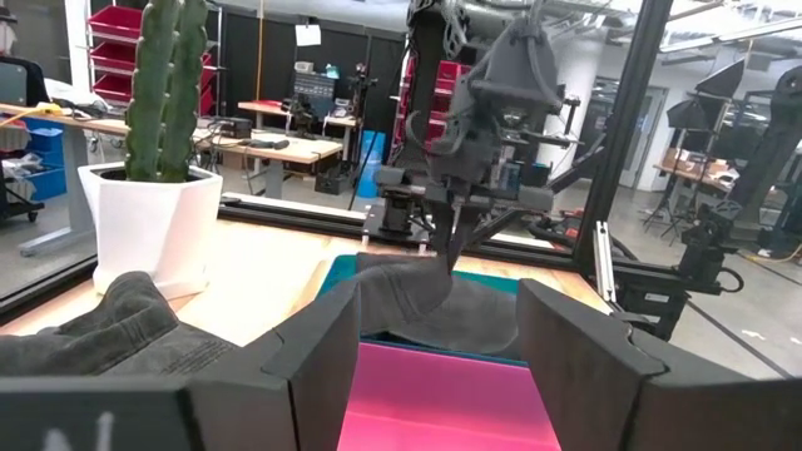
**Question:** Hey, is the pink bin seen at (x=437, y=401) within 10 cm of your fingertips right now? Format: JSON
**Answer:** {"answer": false}

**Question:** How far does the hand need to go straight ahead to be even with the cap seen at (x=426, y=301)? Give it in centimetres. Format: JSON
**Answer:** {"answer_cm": 24.4}

